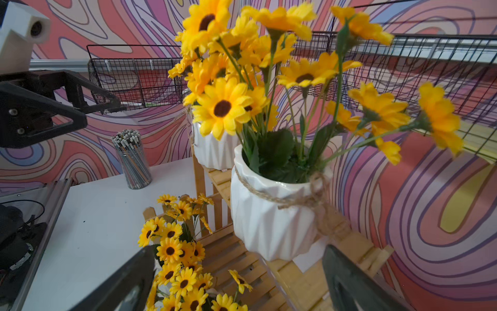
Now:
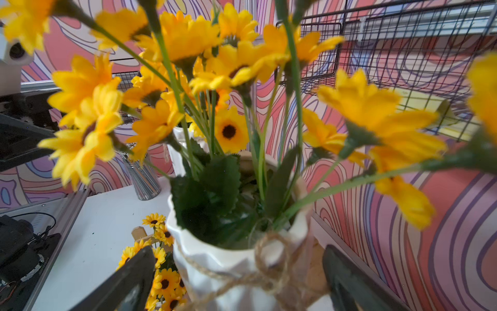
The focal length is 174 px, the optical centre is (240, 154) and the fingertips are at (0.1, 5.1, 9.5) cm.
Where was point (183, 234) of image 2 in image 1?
[260, 177]
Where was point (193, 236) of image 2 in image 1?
[266, 178]
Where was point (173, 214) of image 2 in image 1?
[247, 167]
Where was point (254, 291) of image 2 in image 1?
[304, 212]
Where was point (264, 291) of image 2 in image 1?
[310, 208]
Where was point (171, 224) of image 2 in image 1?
[249, 176]
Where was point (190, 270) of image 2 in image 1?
[258, 201]
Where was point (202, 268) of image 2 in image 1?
[271, 197]
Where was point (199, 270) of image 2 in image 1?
[268, 199]
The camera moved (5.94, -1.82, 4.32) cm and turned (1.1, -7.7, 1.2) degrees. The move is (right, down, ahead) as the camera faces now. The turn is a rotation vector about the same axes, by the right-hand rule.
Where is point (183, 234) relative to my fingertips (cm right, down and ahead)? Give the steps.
Match in image 1: (260, 177)
Lens distortion: small
Corrected for the turn = (260, 177) rotated by (-1.1, 7.7, -1.2) degrees = (285, 180)
Disparity in x = 285 − 183 = 102 px
Pixels from centre = 285 − 240 = 45 px
Depth = (focal length × move right − pixels from centre × move ahead) / disparity = (174 × 5.94 − 45 × 4.32) / 102 = (1033.56 − 194.4) / 102 = 839.16 / 102 = 8.2 cm
Right of the camera ≈ -2.6 cm
Down from the camera ≈ 3.5 cm
From the fingertips = (right, down, depth) − fingertips = (-2.6, 3.5, 8.2) − (0.1, 5.1, 9.5) = (-2.7, -1.6, -1.3) cm
Between the fingers? no
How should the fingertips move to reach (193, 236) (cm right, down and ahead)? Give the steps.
Match in image 1: (266, 178)
Lens distortion: small
Corrected for the turn = (266, 178) rotated by (-1.1, 7.7, -1.2) degrees = (291, 181)
Disparity in x = 291 − 193 = 98 px
Pixels from centre = 291 − 240 = 51 px
Depth = (focal length × move right − pixels from centre × move ahead) / disparity = (174 × 5.94 − 51 × 4.32) / 98 = (1033.56 − 220.32) / 98 = 813.24 / 98 = 8.3 cm
Right of the camera ≈ -2.2 cm
Down from the camera ≈ 3.6 cm
From the fingertips = (right, down, depth) − fingertips = (-2.2, 3.6, 8.3) − (0.1, 5.1, 9.5) = (-2.3, -1.5, -1.2) cm
Between the fingers? no
